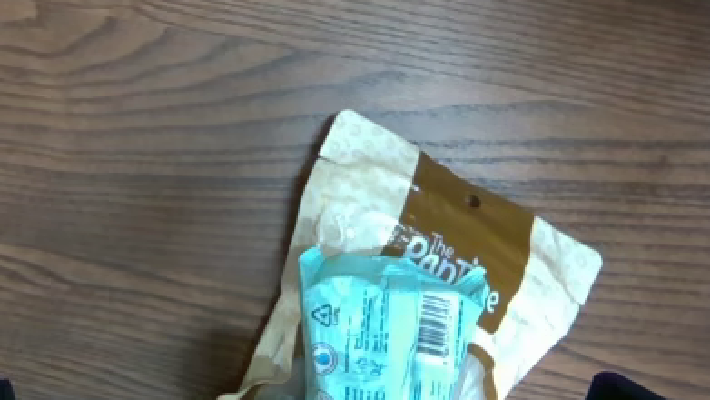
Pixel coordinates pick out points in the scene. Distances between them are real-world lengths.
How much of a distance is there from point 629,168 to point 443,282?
125mm

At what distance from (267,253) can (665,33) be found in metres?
0.23

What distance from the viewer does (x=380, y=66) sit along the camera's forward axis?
11.77 inches

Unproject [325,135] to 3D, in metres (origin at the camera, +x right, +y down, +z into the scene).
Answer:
(-0.015, -0.032, 0.295)

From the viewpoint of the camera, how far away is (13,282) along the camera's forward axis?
0.28m

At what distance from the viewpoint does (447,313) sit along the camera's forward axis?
0.25m

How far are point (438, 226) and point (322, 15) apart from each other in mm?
120

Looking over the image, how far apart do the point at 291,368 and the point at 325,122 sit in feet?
0.40

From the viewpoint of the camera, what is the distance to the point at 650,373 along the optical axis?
12.53 inches

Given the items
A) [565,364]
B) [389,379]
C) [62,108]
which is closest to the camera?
[389,379]

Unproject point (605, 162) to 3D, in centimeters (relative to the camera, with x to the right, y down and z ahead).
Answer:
(12.5, -1.9, 31.4)

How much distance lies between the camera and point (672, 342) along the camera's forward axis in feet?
1.05

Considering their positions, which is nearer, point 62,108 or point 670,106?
point 62,108

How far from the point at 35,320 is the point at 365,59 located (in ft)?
0.70

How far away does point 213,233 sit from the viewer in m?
0.29

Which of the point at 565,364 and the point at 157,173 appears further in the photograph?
the point at 565,364

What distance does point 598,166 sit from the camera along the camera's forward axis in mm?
313

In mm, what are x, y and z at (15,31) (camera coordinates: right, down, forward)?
(-171, -85, 277)

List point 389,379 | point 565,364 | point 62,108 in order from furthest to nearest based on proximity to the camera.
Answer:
point 565,364 > point 62,108 > point 389,379

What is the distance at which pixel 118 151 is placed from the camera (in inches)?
11.19

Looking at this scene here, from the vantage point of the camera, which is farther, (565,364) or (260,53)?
(565,364)

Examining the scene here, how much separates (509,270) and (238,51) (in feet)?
0.55

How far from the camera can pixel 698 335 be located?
0.32 m
